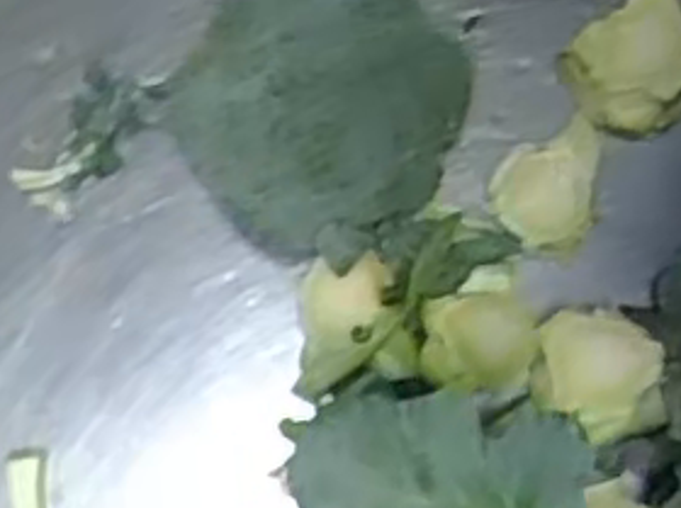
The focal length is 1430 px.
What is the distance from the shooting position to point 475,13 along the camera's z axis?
0.614m

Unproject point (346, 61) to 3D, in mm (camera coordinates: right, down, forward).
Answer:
(2, -70, 519)

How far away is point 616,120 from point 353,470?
22.4 cm

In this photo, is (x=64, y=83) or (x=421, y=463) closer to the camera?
(x=421, y=463)

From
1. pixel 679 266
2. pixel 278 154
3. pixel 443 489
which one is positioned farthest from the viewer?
pixel 679 266

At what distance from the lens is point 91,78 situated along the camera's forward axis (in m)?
0.612

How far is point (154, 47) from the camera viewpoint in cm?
61.7

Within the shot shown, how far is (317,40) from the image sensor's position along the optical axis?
1.726ft

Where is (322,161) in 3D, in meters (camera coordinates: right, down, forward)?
(-0.007, -0.034, 0.531)

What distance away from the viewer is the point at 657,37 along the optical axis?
566mm

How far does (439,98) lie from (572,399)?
0.126m

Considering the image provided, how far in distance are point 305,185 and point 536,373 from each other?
0.395 ft

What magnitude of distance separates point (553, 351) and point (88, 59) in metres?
0.235

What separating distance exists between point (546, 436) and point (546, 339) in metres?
0.116

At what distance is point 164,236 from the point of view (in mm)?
599

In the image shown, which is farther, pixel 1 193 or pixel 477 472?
pixel 1 193

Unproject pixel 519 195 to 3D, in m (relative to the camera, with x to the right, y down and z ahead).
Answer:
(0.073, -0.024, 0.583)

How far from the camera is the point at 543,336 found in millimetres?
562

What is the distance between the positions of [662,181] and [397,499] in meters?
0.235

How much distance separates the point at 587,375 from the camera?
0.549 m

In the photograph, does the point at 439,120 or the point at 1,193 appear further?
the point at 1,193

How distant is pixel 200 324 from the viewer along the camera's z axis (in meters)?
0.601

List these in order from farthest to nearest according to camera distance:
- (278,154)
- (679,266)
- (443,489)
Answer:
1. (679,266)
2. (278,154)
3. (443,489)
